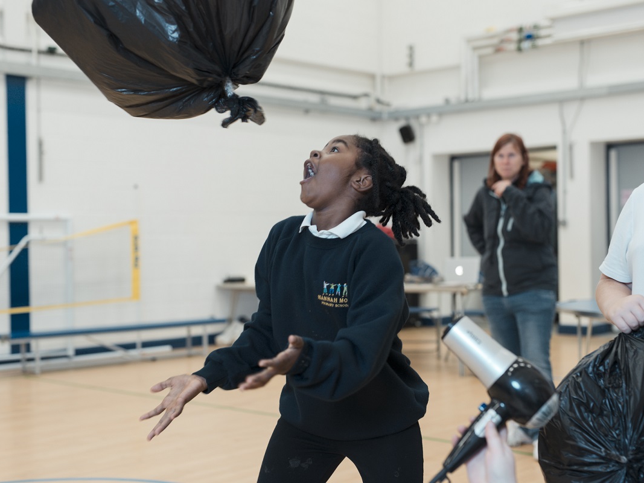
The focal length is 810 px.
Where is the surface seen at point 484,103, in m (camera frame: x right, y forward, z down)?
(1.76, 8.68, -1.49)

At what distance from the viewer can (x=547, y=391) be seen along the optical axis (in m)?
1.20

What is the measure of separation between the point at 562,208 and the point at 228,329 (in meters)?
3.61

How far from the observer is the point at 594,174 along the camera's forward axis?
809 centimetres

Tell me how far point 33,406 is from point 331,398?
13.5 ft

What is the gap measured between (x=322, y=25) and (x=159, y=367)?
173 inches

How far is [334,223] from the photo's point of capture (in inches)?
71.0

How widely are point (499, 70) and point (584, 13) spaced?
1217 millimetres

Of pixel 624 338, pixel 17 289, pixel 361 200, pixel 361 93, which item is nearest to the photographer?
pixel 624 338

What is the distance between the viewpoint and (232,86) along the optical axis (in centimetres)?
188

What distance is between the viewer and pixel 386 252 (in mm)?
1664

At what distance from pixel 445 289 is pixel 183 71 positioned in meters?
4.83

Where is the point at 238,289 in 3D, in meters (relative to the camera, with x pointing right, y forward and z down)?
(-0.83, 8.00, 0.48)

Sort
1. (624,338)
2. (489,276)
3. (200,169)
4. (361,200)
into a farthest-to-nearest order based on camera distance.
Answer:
(200,169) → (489,276) → (361,200) → (624,338)

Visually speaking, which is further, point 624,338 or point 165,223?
point 165,223

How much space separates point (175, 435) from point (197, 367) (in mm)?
2421

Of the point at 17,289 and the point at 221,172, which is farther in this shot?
the point at 221,172

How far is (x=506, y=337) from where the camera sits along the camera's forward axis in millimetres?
3859

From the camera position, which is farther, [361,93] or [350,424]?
[361,93]

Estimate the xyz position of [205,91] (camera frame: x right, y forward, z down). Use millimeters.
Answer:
(-275, 1904, -354)

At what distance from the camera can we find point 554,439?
1495 mm

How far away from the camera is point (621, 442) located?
55.7 inches

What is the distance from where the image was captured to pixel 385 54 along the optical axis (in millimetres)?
9724
